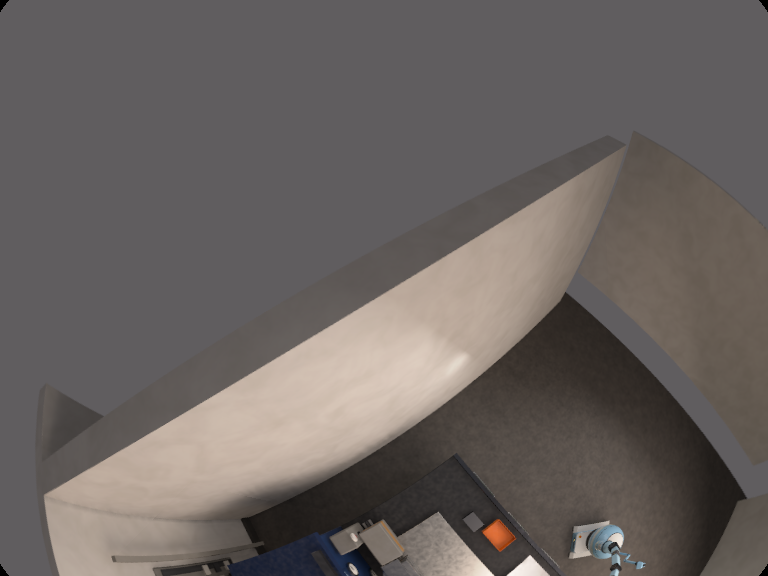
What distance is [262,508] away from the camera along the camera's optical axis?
3.13 m

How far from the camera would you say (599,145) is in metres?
2.35

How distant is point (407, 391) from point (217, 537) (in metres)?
3.40

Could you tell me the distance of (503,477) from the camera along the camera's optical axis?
10.807ft

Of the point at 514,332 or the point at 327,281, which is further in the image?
the point at 514,332

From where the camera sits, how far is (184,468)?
4.527ft

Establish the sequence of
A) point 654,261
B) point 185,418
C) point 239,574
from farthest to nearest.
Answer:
point 654,261 → point 239,574 → point 185,418

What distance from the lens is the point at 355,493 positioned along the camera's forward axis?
3.45m

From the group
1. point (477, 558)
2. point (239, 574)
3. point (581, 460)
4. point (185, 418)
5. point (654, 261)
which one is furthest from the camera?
point (654, 261)

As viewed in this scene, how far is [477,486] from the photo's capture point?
2651 mm

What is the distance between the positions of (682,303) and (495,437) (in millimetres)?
4298

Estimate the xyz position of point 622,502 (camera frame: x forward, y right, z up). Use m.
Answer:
(2.445, 3.805, -3.422)

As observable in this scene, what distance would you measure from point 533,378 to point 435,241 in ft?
12.66

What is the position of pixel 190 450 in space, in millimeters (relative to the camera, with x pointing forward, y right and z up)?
(1297, -1217, -1022)

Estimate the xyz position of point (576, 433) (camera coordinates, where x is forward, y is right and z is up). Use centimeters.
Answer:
(343.5, 309.6, -234.0)

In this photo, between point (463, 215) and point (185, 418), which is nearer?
point (185, 418)

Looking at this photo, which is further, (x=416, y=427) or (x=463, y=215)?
(x=416, y=427)

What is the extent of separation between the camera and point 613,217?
156.33 inches

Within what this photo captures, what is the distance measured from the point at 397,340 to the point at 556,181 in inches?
69.52

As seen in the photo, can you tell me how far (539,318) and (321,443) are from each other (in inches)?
164.23

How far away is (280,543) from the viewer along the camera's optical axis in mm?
2925

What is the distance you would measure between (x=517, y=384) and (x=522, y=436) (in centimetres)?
89.0

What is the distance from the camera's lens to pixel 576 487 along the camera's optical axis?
288.9cm
